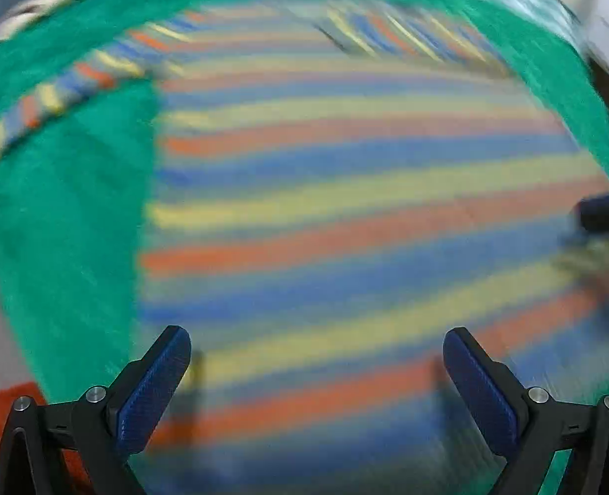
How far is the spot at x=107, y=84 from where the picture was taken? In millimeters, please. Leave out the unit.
211

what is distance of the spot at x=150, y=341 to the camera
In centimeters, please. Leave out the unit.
12.1

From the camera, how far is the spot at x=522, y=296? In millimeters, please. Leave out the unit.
141

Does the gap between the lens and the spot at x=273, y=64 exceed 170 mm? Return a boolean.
true

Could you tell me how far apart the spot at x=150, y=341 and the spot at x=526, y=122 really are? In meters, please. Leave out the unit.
0.337

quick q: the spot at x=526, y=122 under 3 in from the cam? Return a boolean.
false

